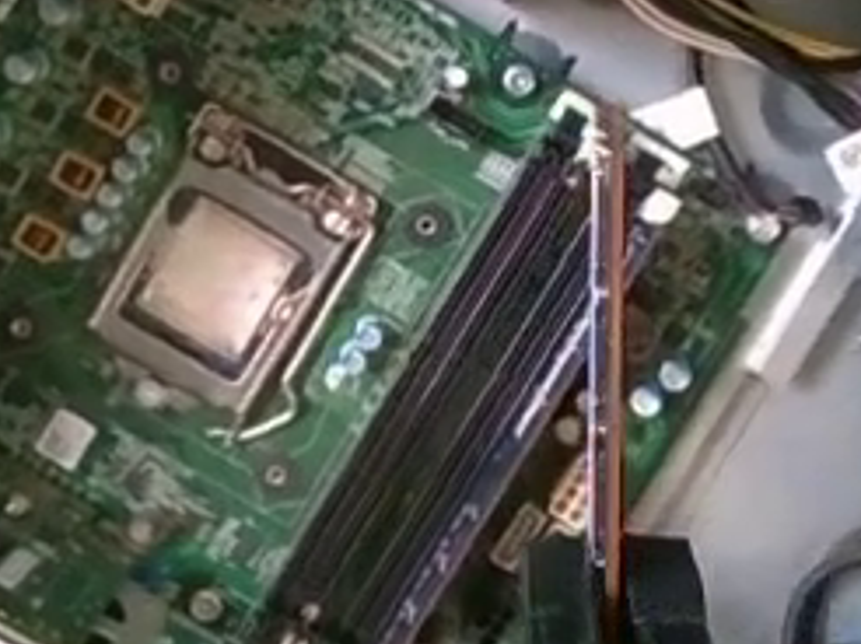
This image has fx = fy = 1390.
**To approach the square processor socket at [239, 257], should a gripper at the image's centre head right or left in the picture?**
left

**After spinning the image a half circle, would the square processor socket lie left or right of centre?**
right

